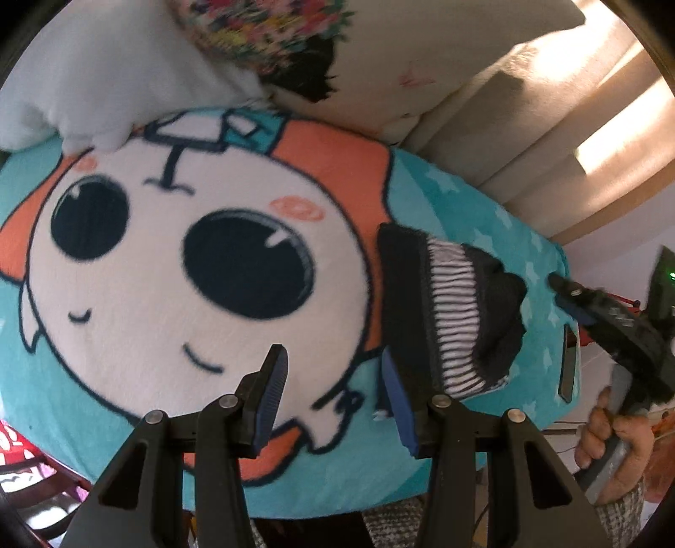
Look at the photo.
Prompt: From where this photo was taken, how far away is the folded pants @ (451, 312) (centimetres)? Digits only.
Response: 18.9

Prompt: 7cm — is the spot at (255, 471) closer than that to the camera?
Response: No.

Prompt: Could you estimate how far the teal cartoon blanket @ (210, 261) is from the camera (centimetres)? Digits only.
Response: 18.0

